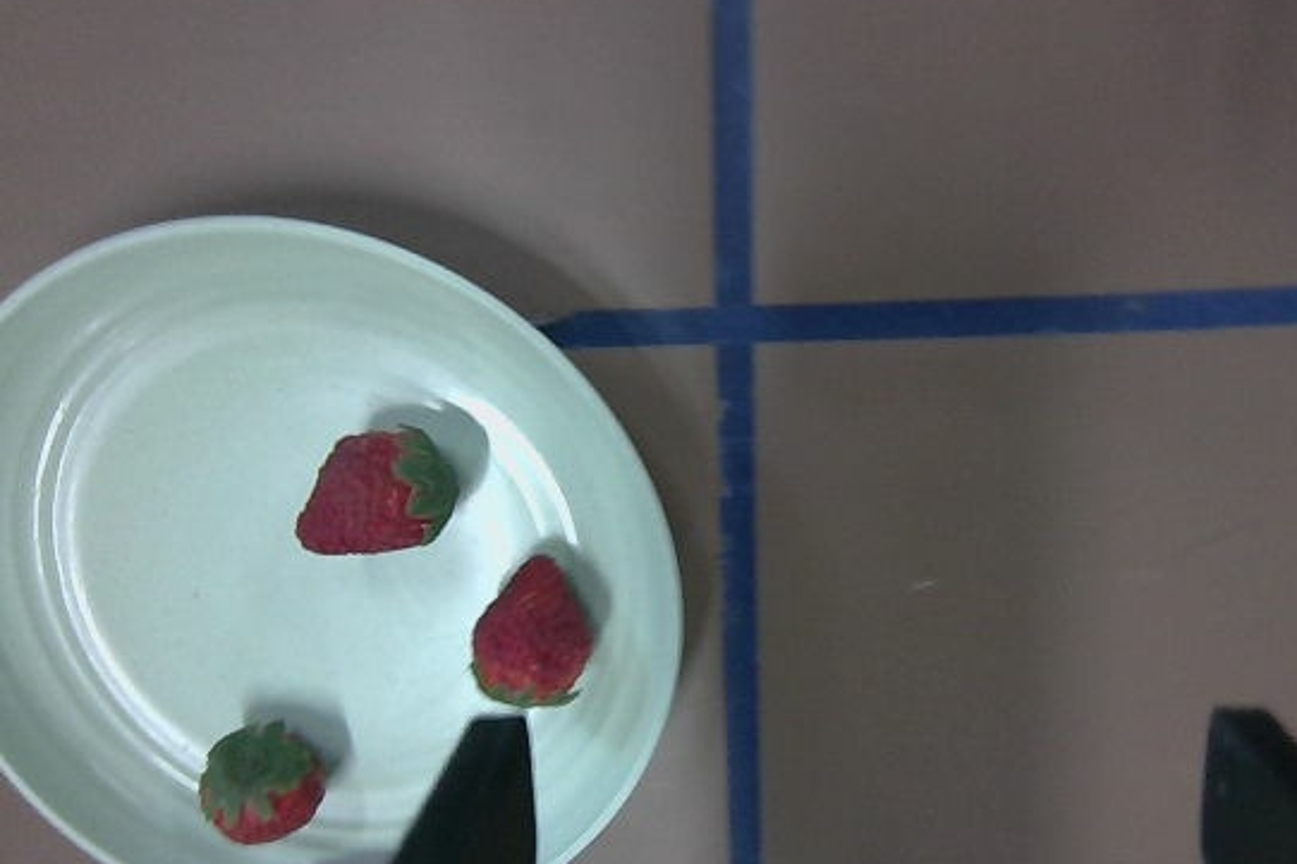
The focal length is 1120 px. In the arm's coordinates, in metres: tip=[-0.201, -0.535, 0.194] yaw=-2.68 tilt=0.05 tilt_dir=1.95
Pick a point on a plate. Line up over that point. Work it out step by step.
Plate: pixel (187, 362)
Going straight down, the gripper lands at: (841, 477)
Gap right in the picture ≈ -0.175 m
Gap up in the picture ≈ 0.036 m
Picture right, in the arm's axes = (cos(yaw), sin(yaw)) = (cos(-2.68), sin(-2.68)) = (-0.895, -0.445)
Picture up, in the arm's axes = (-sin(yaw), cos(yaw)) = (0.445, -0.895)
Move = gap right × picture right + gap up × picture up = -0.175 × (-0.895, -0.445) + 0.036 × (0.445, -0.895) = (0.173, 0.046) m
Target = tip + move = (-0.201, -0.535) + (0.173, 0.046) = (-0.028, -0.489) m
Length of the move = √(0.173² + 0.046²) = 0.179 m
Lined up before moving (within 0.02 m)? 0.179 ≥ 0.02, so no
